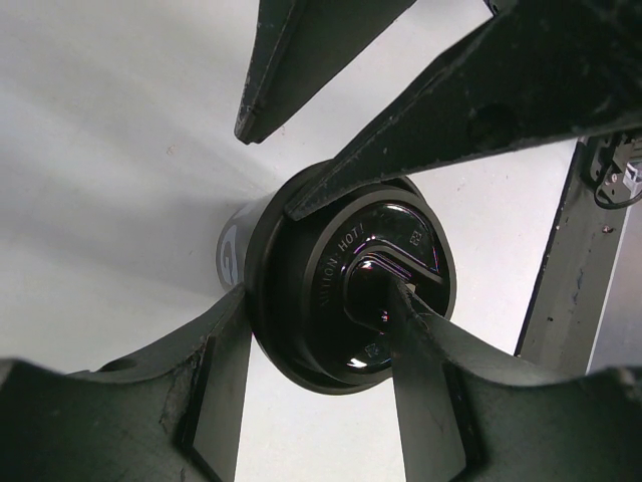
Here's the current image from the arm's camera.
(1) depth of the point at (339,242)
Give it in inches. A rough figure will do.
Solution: 5 inches
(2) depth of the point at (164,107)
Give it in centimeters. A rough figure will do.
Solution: 20 centimeters
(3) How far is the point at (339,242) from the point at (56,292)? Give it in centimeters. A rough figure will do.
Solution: 14 centimeters
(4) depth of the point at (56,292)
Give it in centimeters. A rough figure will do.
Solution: 18 centimeters
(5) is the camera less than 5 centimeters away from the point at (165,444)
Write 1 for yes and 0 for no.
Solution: 0
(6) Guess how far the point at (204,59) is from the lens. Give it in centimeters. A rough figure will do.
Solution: 21 centimeters
